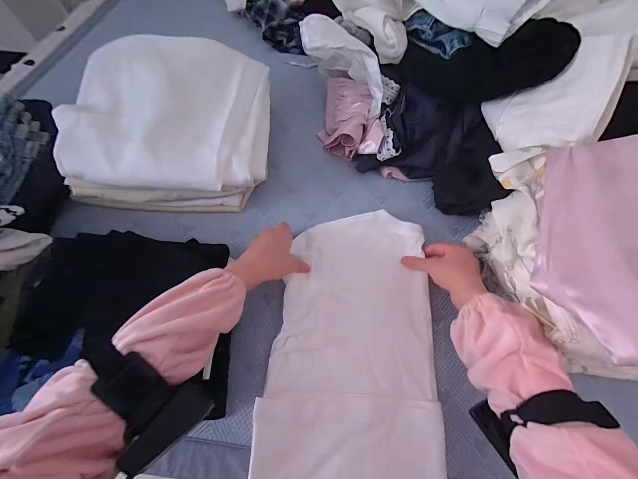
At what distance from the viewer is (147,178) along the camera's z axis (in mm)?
399

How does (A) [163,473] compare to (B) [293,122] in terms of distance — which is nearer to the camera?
(A) [163,473]

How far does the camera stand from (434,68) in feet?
1.479

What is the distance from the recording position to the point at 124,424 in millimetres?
214

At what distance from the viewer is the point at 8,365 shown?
0.308 metres

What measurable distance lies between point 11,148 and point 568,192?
30.05 inches

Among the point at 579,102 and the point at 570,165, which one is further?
the point at 579,102

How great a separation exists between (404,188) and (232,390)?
1.378 ft

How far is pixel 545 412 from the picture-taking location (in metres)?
0.248

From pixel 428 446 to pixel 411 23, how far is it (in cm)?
62.1

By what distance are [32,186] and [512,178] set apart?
0.704 meters

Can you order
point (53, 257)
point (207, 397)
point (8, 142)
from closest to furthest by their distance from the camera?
point (207, 397)
point (53, 257)
point (8, 142)

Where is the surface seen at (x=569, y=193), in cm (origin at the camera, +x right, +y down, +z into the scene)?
(26.2, -4.8, 28.8)

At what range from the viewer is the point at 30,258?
0.368 metres

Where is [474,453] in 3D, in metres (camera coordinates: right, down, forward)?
(0.186, 0.257, 0.329)

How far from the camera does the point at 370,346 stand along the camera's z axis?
1.236 feet

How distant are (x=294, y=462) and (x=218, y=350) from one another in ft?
0.519

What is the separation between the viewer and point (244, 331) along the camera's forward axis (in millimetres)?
388

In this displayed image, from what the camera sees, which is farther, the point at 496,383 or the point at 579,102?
the point at 579,102

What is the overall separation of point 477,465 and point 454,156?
434mm

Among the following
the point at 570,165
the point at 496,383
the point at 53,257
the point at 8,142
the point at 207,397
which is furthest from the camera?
the point at 8,142

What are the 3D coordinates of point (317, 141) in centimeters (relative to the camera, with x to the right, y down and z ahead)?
(-0.4, -20.0, 56.0)

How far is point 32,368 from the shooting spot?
0.315m
